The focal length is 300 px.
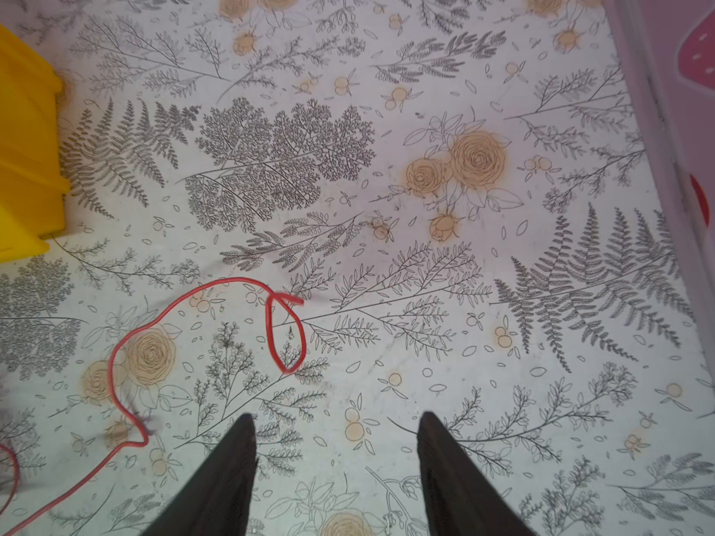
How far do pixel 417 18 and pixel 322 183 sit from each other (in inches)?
6.07

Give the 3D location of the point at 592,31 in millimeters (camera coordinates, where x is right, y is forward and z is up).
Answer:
(183, 245, 174)

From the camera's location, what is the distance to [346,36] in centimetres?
24.7

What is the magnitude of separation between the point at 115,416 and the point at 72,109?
24.3cm

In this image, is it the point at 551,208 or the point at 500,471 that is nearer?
the point at 500,471

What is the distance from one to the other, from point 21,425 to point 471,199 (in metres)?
0.37

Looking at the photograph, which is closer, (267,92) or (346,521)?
(346,521)

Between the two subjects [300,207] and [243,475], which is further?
[300,207]

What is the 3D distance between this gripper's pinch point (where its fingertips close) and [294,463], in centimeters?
13.7

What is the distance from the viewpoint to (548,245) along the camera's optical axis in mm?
222

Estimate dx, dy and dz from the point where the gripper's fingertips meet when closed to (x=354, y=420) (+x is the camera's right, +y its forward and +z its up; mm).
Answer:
(5, 112, -49)

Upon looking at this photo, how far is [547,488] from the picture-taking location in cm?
20.2

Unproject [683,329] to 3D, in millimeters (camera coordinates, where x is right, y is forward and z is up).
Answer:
(213, 214, -38)

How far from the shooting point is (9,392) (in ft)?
0.69

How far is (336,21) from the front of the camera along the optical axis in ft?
0.82

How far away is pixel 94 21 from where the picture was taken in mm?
252

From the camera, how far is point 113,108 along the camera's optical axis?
0.24 m

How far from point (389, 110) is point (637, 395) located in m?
0.25

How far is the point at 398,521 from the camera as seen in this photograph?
19.9cm

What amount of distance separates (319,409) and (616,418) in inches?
7.55

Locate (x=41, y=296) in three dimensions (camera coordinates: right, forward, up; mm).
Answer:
(-250, 220, -21)

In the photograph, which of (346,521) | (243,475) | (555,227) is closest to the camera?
(243,475)

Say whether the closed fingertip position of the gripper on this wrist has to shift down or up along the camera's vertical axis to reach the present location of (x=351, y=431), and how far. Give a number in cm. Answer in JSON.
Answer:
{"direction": "down", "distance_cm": 5.5}

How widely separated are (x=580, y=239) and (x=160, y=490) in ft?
1.10

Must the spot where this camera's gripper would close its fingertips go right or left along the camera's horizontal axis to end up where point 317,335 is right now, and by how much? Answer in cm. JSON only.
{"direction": "left", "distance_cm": 2.2}

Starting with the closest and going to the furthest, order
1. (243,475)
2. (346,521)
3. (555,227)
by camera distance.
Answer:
(243,475) → (346,521) → (555,227)

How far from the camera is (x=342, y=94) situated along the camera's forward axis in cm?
24.0
